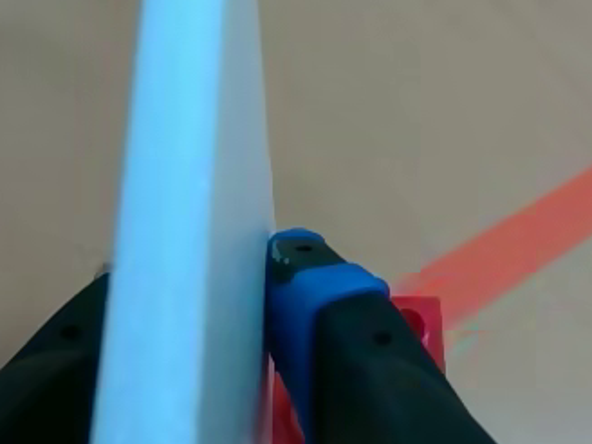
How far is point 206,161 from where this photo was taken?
70mm

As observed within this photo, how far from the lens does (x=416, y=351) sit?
3.66 inches

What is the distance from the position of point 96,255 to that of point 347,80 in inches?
4.38

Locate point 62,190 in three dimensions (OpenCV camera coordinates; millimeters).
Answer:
(-73, -10, 224)

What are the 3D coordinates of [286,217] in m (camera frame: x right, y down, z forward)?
(-0.003, -0.001, 0.229)

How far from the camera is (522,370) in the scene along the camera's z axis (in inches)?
8.38

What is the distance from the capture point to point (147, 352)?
64mm

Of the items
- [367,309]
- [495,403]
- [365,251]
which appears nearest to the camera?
[367,309]

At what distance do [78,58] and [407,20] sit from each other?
127mm

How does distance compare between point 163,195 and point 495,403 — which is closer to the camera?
point 163,195

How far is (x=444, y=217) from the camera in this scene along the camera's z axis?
0.237 metres

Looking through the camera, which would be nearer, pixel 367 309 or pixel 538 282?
pixel 367 309

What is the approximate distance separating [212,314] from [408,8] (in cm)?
24.2

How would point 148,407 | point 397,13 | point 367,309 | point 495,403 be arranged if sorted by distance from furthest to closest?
point 397,13, point 495,403, point 367,309, point 148,407

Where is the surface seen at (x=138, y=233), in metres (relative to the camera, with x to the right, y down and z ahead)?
(-0.015, 0.001, 0.067)

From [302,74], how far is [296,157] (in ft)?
0.122

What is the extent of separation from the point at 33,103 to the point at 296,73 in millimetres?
92

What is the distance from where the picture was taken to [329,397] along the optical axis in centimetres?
10.2

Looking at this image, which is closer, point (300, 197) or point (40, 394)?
point (40, 394)

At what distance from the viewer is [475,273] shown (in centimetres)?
22.8

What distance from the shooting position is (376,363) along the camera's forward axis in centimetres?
8.7

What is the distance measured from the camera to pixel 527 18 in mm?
292

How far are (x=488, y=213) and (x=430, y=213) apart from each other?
2.1 centimetres
